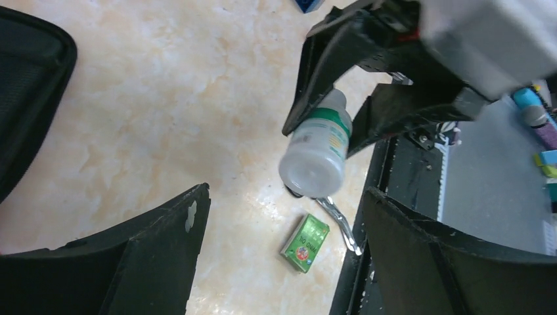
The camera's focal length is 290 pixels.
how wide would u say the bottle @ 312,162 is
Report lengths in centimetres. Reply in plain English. The physical width of the bottle @ 312,162 comes out to 4.1 cm.
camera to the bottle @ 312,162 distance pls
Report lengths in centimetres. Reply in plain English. The image puts the bottle @ 312,162 at a depth of 19.2 cm.
